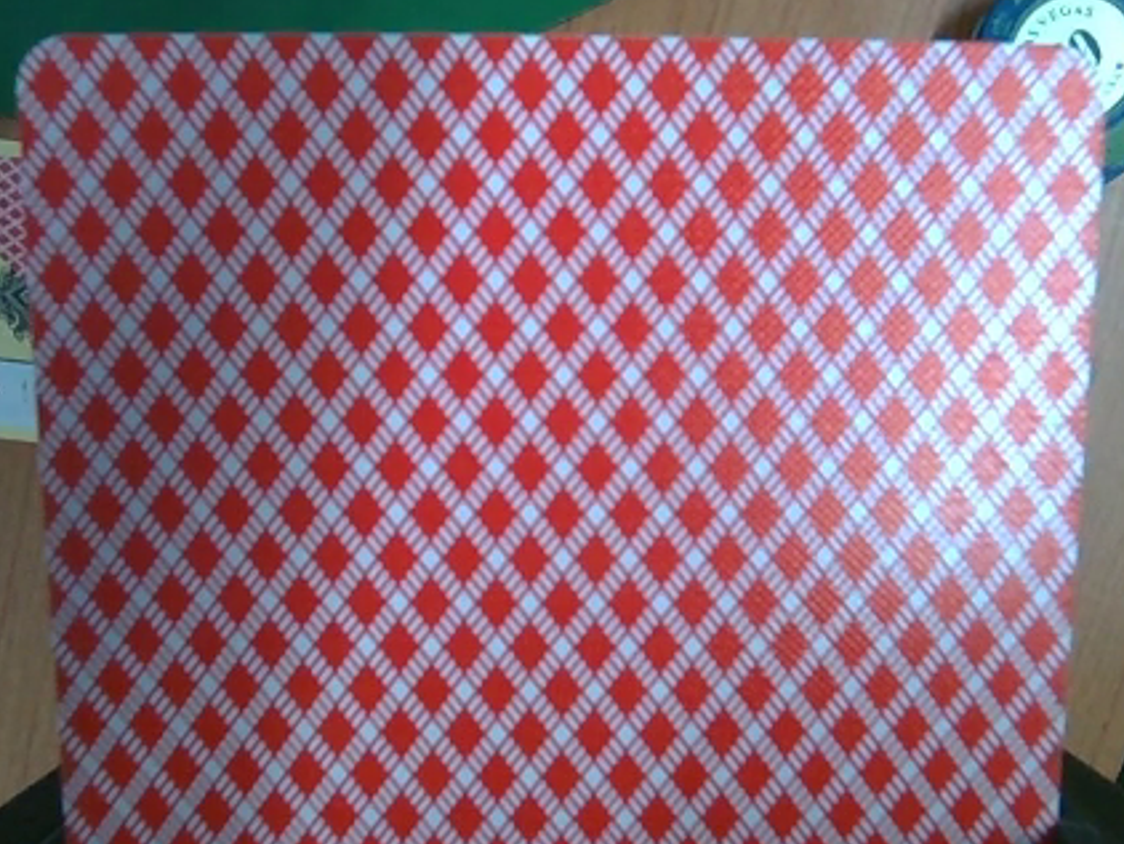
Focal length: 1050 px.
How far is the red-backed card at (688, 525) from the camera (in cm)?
6.4
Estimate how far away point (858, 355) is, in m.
0.06
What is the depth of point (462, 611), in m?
0.06
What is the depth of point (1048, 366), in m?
0.06
